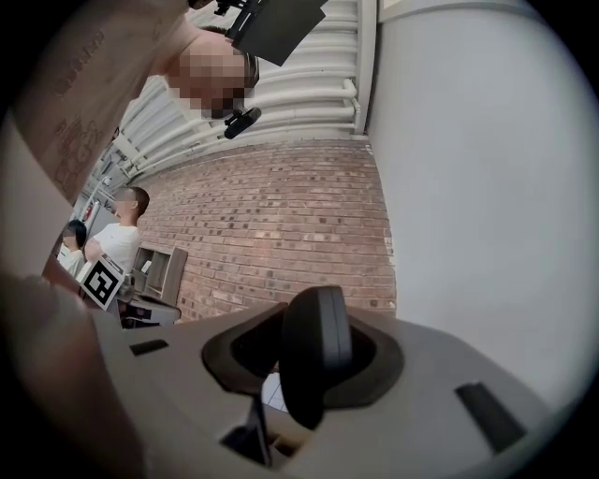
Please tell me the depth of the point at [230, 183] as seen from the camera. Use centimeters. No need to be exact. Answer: Maybe 114 cm.
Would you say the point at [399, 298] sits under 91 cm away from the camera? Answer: yep
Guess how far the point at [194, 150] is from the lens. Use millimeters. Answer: Somewhere near 1348 mm.
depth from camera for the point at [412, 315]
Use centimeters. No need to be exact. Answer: It's 49 cm away.
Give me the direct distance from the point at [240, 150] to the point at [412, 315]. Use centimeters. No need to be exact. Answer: About 197 cm.
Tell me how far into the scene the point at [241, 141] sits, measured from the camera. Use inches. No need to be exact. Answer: Close to 53 in.
